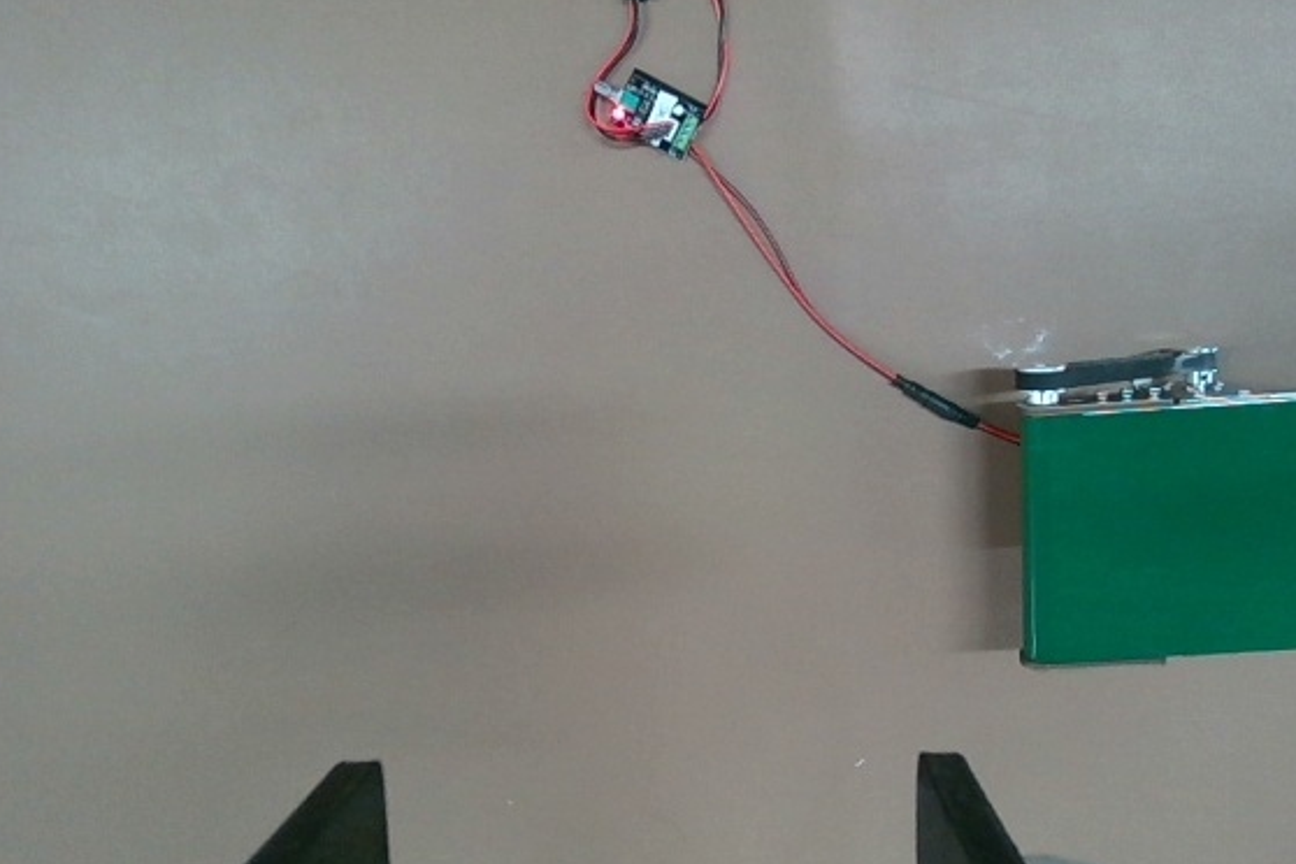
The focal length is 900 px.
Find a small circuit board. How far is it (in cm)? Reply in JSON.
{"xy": [646, 103], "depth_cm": 53.0}
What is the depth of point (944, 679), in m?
0.61
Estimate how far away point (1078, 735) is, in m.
0.61
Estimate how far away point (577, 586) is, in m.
0.60
